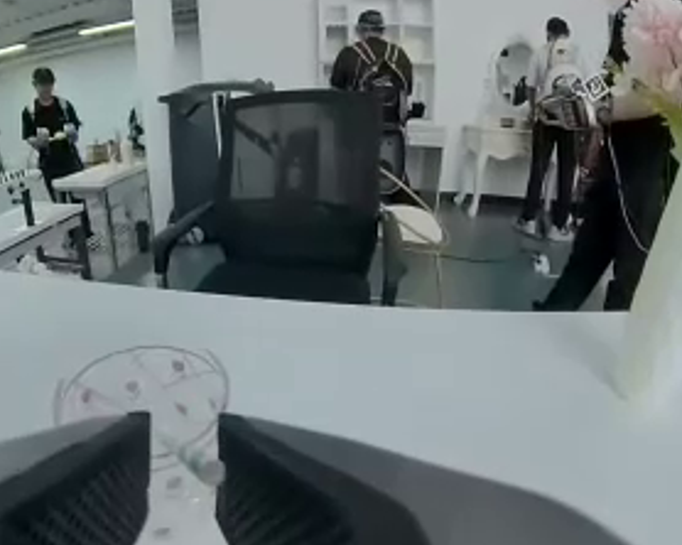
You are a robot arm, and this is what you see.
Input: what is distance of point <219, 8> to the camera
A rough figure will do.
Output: 297 cm
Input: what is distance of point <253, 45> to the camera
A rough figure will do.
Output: 314 cm
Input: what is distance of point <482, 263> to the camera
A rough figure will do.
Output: 276 cm
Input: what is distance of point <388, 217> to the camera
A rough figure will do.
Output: 103 cm
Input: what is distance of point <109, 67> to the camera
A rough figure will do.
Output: 450 cm
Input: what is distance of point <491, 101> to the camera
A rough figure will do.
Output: 354 cm
